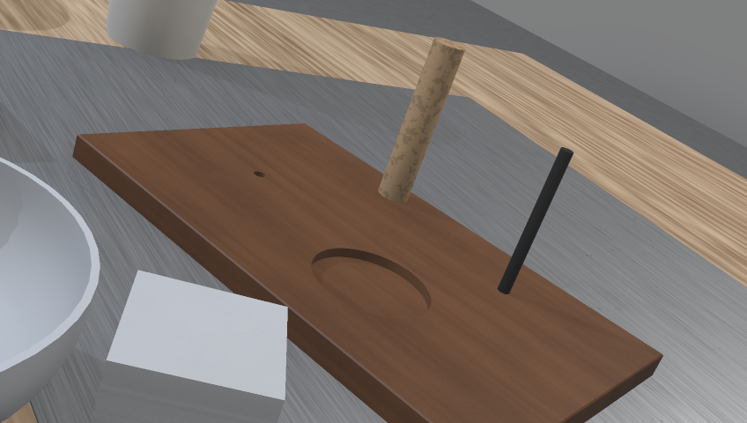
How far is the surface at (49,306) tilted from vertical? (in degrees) 35
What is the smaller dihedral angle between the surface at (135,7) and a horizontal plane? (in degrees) 84
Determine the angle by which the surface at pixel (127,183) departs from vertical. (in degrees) 0
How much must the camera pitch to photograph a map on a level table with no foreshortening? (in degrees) 67
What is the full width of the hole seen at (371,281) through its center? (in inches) 1.7
